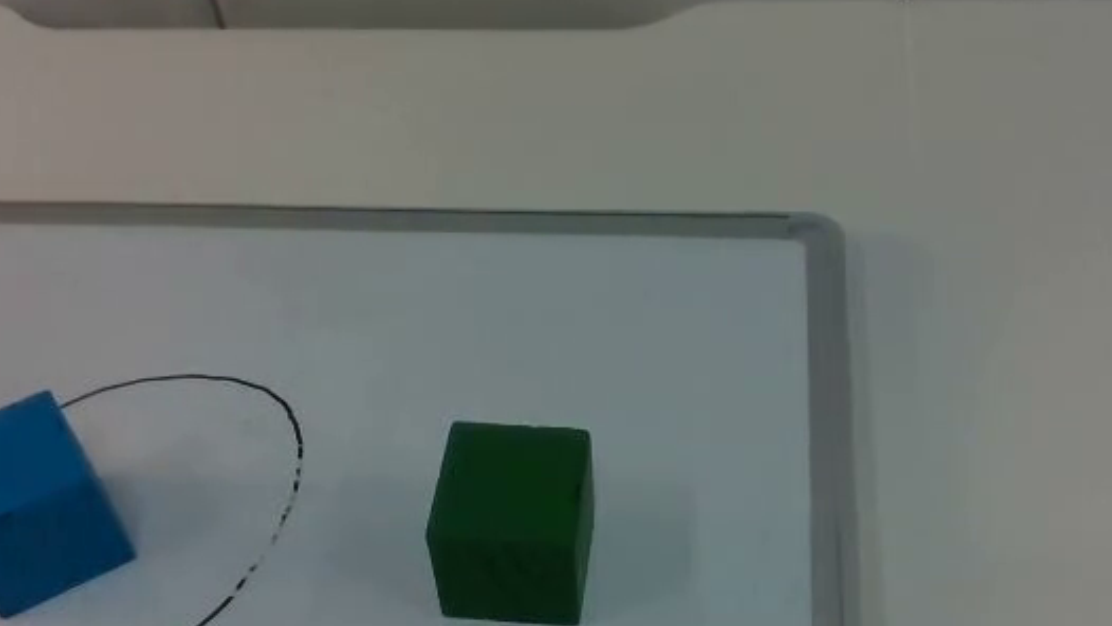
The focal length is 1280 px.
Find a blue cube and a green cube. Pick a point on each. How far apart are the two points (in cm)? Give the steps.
Blue cube: at (24, 512), depth ~ 43.1 cm
Green cube: at (512, 512), depth ~ 41.5 cm
Gap in the image plane ~ 16.3 cm
Depth gap = 43.1 - 41.5 = 1.6 cm
Straight-line distance = sqrt(gap in the image plane**2 + depth gap**2) = sqrt(16.3**2 + 1.6**2) = 16.4 cm
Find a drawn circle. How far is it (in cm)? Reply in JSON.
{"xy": [178, 519], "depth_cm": 48.6}
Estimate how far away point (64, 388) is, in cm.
53.5
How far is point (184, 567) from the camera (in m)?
0.471
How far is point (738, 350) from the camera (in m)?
0.530
